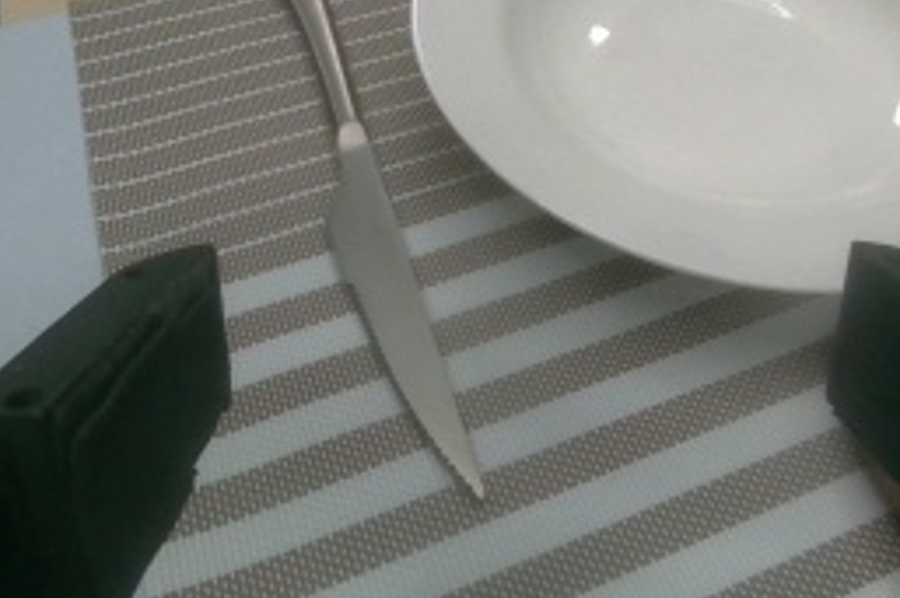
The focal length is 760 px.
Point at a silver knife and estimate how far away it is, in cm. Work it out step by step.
Position in the image: (369, 211)
Edges: (331, 237), (394, 216)
Span in the image = √((394 − 331)² + (237 − 216)²) = 66 px
Actual span ≈ 2.0 cm
Distance = focal length × actual span ÷ span in the image = 760 × 2.0 ÷ 66 = 23.0 cm
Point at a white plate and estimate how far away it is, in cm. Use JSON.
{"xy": [765, 40], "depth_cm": 27.2}
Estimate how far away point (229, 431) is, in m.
0.197
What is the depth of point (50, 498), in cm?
6.3
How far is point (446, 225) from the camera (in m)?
0.234
